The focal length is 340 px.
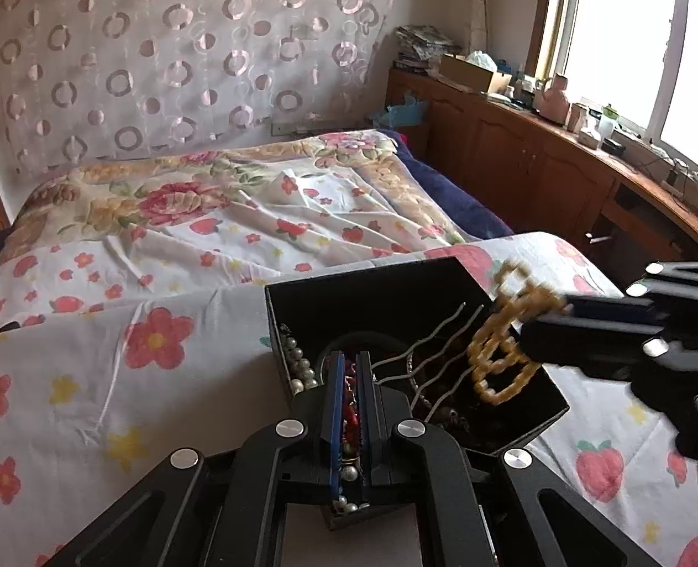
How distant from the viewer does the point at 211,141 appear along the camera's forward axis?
1685 mm

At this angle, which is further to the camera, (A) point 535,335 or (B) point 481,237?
(B) point 481,237

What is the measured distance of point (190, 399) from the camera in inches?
7.26

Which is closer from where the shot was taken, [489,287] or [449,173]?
[489,287]

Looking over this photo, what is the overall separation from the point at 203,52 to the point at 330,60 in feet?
2.362

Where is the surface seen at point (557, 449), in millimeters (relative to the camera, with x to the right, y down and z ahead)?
(139, 112, 176)

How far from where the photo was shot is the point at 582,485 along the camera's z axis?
154 millimetres

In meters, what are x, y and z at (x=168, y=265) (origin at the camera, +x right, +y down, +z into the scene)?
(-0.381, -0.036, 0.645)

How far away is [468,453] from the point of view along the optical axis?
74 mm

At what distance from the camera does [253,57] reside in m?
1.465

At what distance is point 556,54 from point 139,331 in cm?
214.7

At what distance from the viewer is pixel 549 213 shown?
1219 millimetres

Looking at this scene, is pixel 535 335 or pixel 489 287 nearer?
pixel 535 335

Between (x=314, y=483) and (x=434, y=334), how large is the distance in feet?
0.464

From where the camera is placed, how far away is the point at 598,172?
96.5 centimetres

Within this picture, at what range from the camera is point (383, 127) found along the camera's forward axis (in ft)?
5.422

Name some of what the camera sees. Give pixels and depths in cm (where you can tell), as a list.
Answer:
- black open jewelry box (380, 299): 21.5 cm
- bed (186, 244): 68.1 cm
- white pearl string (297, 366)
- red cord bracelet (351, 413)
- wooden counter (573, 161): 104.5 cm

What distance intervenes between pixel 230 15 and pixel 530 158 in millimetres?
1604
